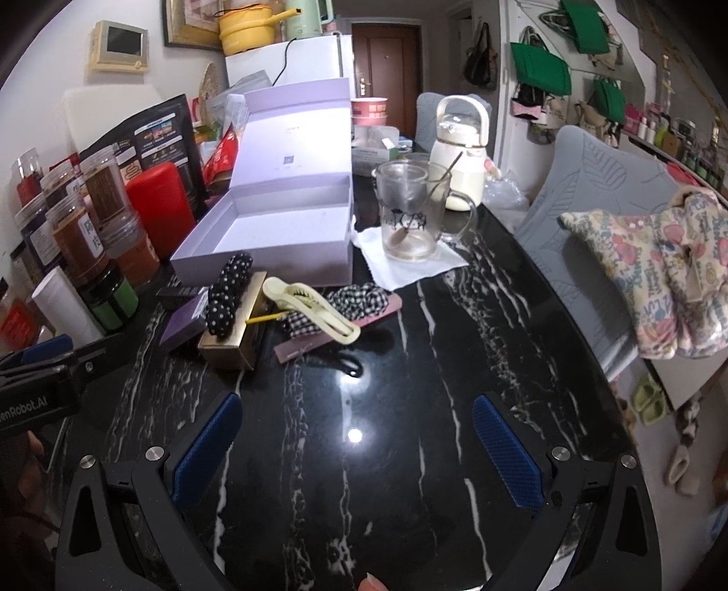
Camera distance of point [372, 183] (centimetres)? Roughly is fine.
55 centimeters from the camera.
Camera distance of point [388, 488] (centimetres)? Roughly is fine.
17 centimeters from the camera.
Camera distance of point [417, 279] (centimetres)? Roughly is fine.
31 centimeters from the camera.
